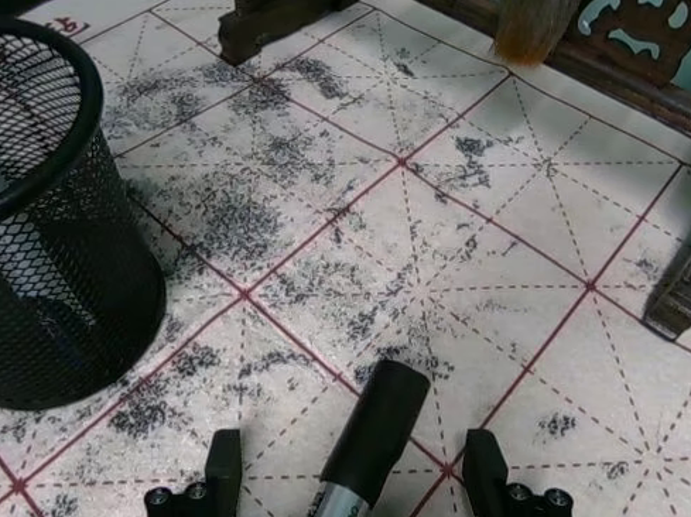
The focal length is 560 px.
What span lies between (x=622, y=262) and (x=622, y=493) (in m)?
0.096

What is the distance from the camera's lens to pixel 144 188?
245mm

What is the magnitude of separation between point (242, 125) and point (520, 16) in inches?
5.36

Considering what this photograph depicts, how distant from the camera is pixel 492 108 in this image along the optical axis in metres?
0.290

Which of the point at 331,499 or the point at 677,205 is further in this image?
the point at 677,205

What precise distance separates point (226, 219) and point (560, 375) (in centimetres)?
14.6

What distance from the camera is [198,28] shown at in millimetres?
323

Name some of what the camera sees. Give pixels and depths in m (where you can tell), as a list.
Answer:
- black mesh pen holder [64, 160]
- marker [373, 427]: 0.171 m

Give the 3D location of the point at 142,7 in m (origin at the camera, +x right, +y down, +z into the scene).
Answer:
(-0.123, -0.151, 0.333)

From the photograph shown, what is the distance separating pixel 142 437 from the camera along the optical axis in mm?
182

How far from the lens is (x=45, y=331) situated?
0.158 m

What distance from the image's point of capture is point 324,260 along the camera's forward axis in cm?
22.8

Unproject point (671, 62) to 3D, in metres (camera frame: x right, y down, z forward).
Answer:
(0.117, -0.070, 0.203)

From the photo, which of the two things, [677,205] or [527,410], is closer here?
[527,410]

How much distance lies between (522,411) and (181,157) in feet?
0.596

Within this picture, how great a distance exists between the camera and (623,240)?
241mm

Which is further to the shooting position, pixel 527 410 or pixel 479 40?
pixel 479 40

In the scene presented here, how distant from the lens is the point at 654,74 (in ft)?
0.684
